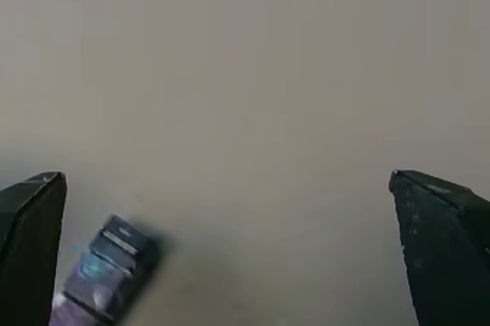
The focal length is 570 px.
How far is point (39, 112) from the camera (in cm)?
21.0
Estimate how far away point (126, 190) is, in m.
0.192
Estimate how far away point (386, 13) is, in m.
0.205
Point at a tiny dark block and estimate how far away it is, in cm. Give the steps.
Location: (102, 286)
Edge pixels: (72, 273), (130, 311)
Size in the image = sqrt((130 - 72)**2 + (311 - 273)**2) = 69 px
Physical size ~ 2.1 cm
Depth = focal length * physical size / size in the image = 570 * 2.1 / 69 = 17.3 cm
